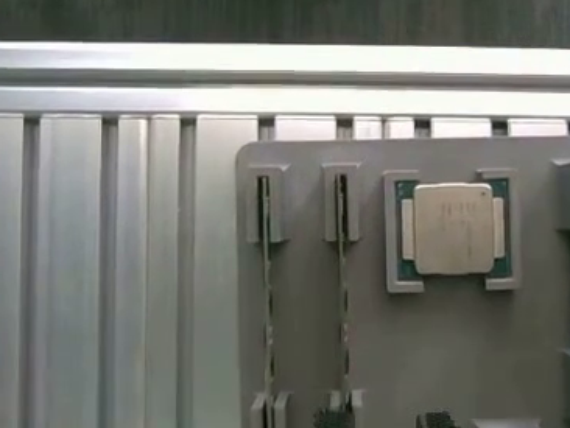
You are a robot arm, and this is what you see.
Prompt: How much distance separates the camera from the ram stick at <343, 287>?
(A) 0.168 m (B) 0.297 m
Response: B

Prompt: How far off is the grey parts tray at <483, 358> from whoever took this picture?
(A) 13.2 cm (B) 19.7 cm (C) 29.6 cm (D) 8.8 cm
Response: C

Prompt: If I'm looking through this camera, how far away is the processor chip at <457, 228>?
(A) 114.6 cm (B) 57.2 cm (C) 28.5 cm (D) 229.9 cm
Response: C

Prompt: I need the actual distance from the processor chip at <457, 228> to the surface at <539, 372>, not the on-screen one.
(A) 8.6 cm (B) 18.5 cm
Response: A

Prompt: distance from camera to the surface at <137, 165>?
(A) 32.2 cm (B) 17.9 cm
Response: A

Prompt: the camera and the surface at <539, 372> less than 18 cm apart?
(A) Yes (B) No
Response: B

